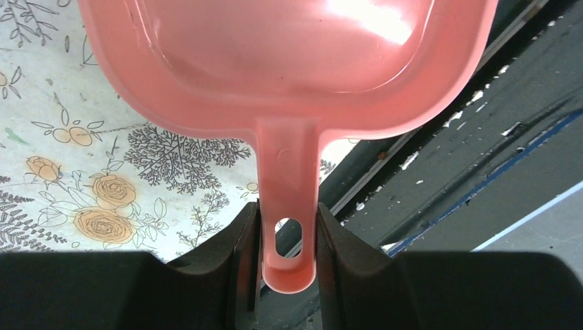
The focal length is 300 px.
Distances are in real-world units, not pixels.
> distance from the point at 499,67 to the point at 498,124?
About 0.036 meters, straight-line.
> Under 0.09 meters from the camera, the point at 172,51? Answer yes or no.
no
> Please report the distance between the lens and the point at 499,67.
I'd estimate 0.151 meters.
> Please tell me the depth of the point at 432,194 as seen from the camera.
Depth: 0.207 meters.
